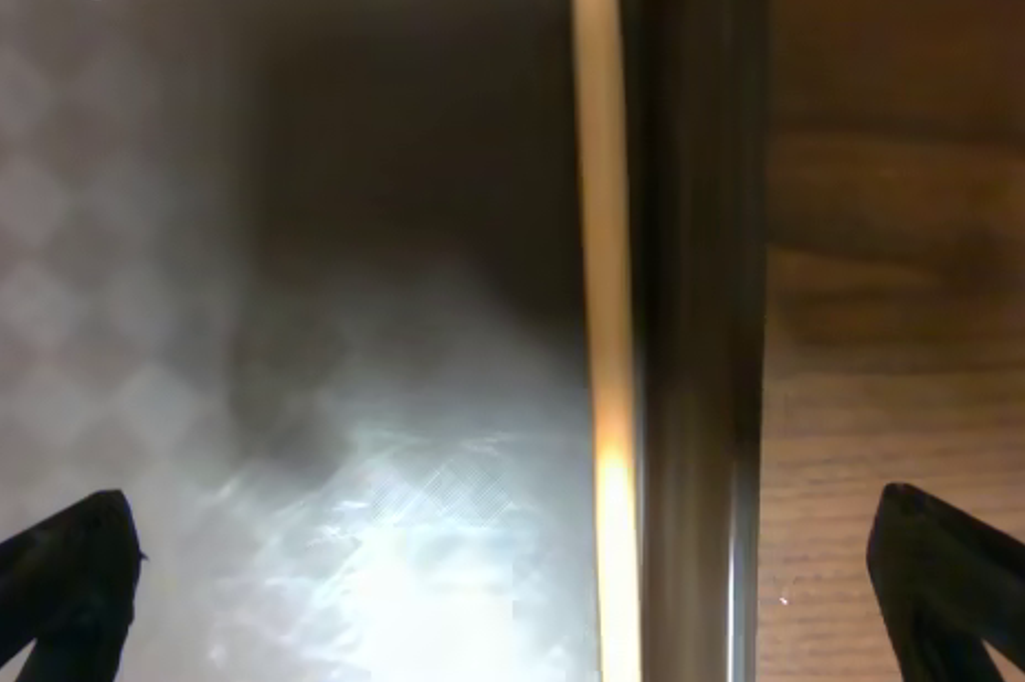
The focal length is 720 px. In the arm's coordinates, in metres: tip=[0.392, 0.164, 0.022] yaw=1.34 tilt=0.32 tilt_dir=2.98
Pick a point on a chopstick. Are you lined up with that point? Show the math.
Chopstick: pixel (595, 226)
Going straight down, the gripper lands at: (509, 471)
Gap right in the picture ≈ 0.014 m
Gap up in the picture ≈ 0.042 m
Picture right, in the arm's axes = (cos(yaw), sin(yaw)) = (cos(1.34), sin(1.34)) = (0.229, 0.973)
Picture up, in the arm's axes = (-sin(yaw), cos(yaw)) = (-0.973, 0.229)
Move = gap right × picture right + gap up × picture up = 0.014 × (0.229, 0.973) + 0.042 × (-0.973, 0.229) = (-0.038, 0.023) m
Goal = tip + move = (0.392, 0.164) + (-0.038, 0.023) = (0.354, 0.187) m
Length of the move = √((-0.038)² + 0.023²) = 0.044 m
Lined up (within 0.02 m)? 0.044 ≥ 0.02, so no
